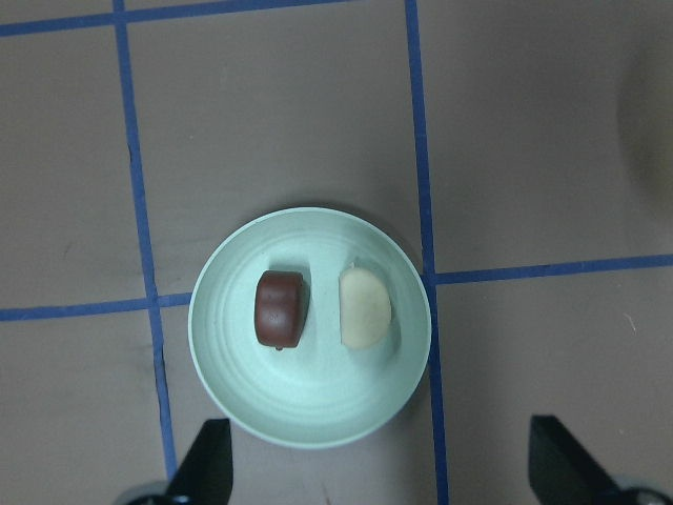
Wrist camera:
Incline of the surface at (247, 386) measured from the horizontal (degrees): 27 deg
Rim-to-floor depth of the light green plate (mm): 24 mm
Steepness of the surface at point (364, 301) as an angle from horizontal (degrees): 31 deg
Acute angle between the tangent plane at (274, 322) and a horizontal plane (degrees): 4 deg
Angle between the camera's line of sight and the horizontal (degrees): 84 deg
